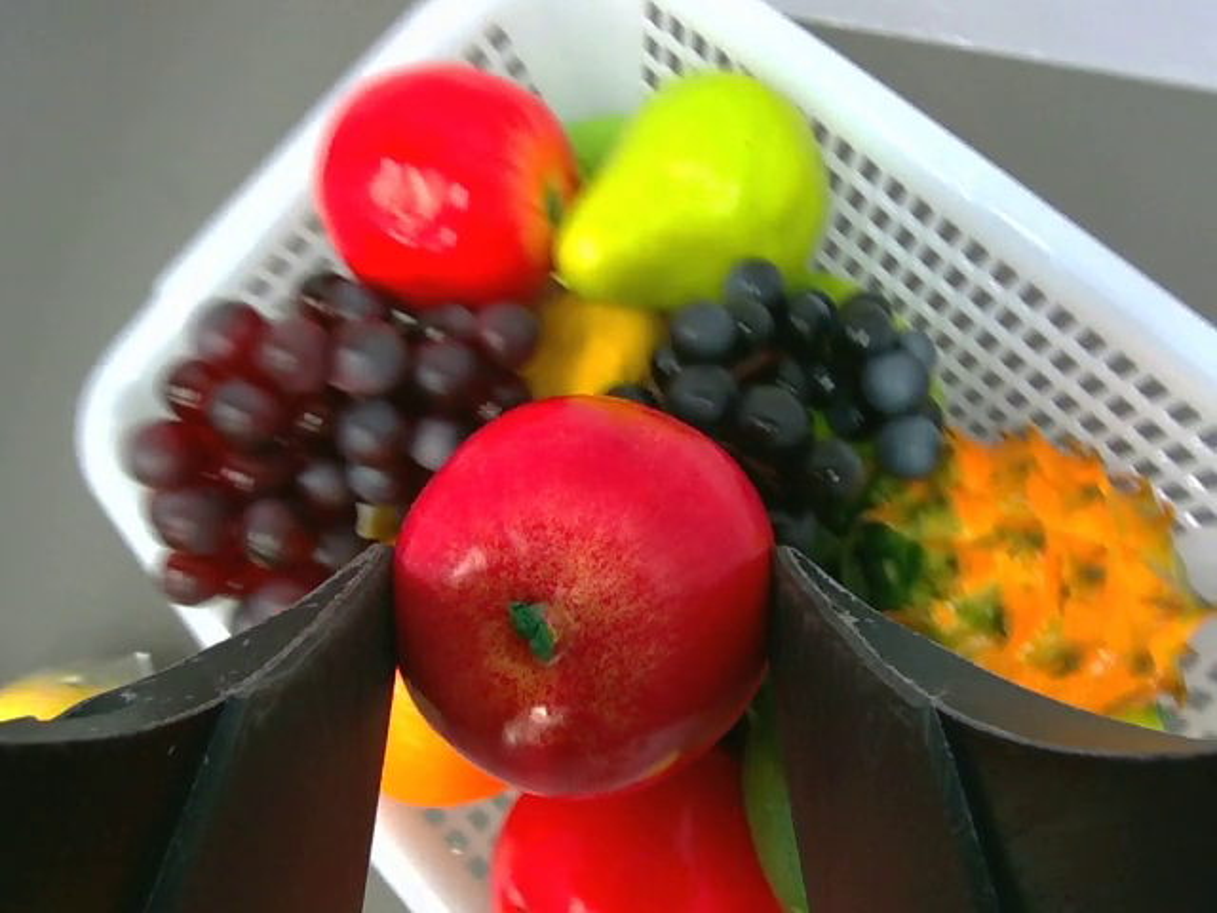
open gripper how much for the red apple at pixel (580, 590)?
The red apple at pixel (580, 590): about 6.3 cm.
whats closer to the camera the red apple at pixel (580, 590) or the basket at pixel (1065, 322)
Looks like the red apple.
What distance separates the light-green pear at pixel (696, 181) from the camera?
Looks like 21.4 cm.
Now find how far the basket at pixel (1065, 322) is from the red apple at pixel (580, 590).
Close to 18.6 cm.
